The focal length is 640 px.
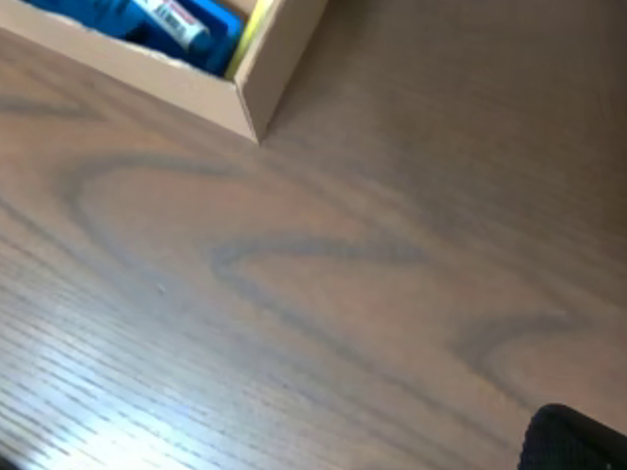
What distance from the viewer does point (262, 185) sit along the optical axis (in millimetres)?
349

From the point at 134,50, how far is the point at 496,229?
0.675 feet

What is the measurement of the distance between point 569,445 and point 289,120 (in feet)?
0.928

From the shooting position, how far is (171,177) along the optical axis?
13.74 inches

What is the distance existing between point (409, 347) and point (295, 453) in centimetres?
8.1

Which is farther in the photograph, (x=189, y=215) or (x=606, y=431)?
(x=189, y=215)

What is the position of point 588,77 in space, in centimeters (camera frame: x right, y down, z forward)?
(14.2, -8.3, 35.7)

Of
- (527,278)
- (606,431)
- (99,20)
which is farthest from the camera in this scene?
(527,278)

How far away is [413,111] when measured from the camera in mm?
354

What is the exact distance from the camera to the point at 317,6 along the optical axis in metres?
0.335

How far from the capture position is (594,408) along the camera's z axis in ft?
1.122

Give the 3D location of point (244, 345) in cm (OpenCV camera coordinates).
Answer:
(-3.8, 5.9, 34.2)

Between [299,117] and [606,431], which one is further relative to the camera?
[299,117]

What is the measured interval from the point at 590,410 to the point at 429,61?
0.196 m

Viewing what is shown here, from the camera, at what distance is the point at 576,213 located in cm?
35.0

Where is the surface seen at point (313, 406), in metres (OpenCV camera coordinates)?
(-0.001, 0.089, 0.340)

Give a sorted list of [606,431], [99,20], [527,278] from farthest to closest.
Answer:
[527,278] > [99,20] > [606,431]

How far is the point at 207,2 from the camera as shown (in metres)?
0.329

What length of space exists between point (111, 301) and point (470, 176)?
8.08 inches

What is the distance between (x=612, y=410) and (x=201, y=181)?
238 mm

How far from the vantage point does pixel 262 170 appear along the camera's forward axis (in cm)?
35.0

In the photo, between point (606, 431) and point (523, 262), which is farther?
point (523, 262)

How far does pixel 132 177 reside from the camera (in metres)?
0.349
